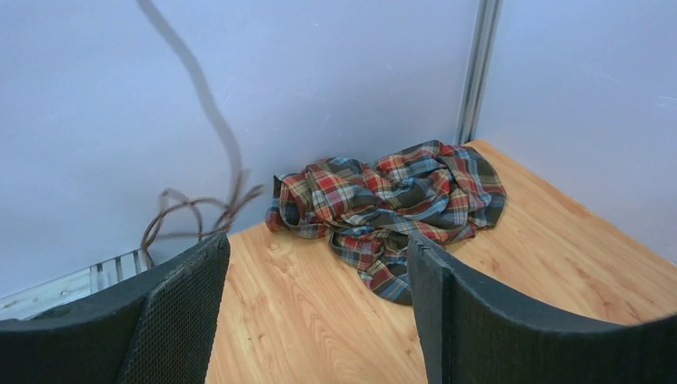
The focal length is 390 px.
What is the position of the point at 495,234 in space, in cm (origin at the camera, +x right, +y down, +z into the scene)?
(27.3, 7.3, 68.0)

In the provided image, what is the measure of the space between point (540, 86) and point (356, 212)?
16.45 inches

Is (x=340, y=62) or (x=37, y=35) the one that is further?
(x=340, y=62)

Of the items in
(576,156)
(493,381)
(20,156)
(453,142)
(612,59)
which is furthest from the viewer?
(453,142)

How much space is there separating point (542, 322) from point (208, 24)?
58.1cm

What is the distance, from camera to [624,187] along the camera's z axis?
64.5 cm

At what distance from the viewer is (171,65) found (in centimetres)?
54.7

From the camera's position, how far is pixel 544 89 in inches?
28.10

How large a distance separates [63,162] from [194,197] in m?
0.201

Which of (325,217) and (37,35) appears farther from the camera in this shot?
(325,217)

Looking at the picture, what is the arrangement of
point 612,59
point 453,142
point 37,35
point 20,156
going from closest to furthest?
1. point 37,35
2. point 20,156
3. point 612,59
4. point 453,142

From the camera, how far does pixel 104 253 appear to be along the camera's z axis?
66.2cm

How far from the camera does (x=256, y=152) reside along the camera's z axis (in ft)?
2.270

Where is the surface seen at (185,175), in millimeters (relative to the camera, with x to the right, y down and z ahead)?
(-256, -28, 651)

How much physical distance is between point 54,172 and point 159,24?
26.1 centimetres

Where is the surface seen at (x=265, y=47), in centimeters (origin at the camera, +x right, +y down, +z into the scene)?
(-11.1, -22.1, 59.6)

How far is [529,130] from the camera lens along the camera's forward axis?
77.6cm

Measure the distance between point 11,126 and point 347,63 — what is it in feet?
1.627

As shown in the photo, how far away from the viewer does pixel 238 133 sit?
65.6cm

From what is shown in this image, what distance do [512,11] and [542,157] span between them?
0.928 feet

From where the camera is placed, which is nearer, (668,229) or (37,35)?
(37,35)

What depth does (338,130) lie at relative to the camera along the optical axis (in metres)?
0.751

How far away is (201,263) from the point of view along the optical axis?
0.116 m
